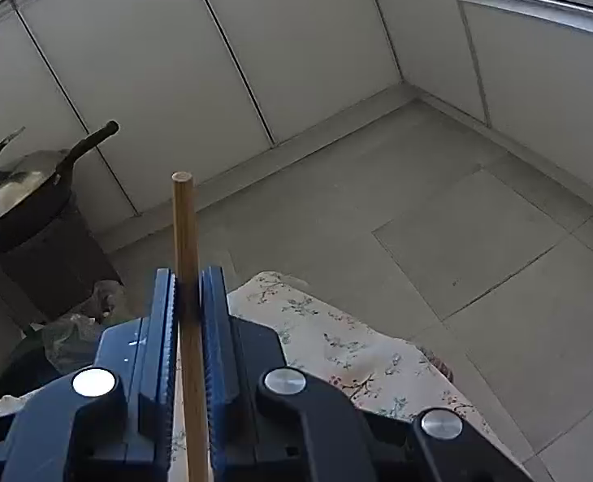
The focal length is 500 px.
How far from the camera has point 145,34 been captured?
41.52 inches

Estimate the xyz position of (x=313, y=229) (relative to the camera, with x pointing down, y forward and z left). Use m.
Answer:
(-0.025, 1.145, -0.040)

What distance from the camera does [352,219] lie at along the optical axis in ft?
3.689

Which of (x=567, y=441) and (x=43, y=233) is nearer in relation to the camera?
(x=567, y=441)

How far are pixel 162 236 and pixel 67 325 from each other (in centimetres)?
50.2

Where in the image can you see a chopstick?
[188,243]

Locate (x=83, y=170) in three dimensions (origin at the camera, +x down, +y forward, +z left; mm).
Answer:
(-172, 1177, 537)

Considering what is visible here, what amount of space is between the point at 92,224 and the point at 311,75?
2.314 ft

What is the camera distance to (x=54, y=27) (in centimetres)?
97.3

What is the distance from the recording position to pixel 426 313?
85.2 centimetres

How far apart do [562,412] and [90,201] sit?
1162 mm

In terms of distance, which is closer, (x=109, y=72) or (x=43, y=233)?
(x=43, y=233)

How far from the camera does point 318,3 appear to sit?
1.148 m

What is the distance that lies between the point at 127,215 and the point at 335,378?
3.153 ft

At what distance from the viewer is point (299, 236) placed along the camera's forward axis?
3.760 ft

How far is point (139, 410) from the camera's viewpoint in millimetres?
79

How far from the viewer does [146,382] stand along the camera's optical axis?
0.085 m

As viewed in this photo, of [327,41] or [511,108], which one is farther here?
[327,41]
